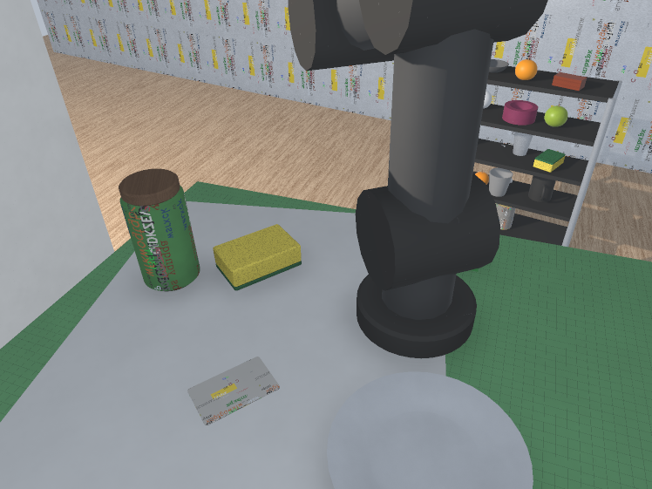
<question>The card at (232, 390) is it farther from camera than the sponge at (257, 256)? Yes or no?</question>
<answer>no</answer>
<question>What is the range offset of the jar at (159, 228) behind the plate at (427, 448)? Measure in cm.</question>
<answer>13.5 cm</answer>
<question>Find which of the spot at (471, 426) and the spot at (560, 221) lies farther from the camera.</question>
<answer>the spot at (560, 221)</answer>
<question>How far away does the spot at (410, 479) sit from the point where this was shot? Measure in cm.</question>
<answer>45.2 cm</answer>
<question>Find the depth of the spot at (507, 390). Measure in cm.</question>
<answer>53.4 cm</answer>
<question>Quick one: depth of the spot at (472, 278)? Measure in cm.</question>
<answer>68.6 cm</answer>
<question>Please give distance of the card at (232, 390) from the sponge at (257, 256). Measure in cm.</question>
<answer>19.5 cm</answer>
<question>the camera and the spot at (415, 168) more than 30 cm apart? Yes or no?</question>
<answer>yes</answer>
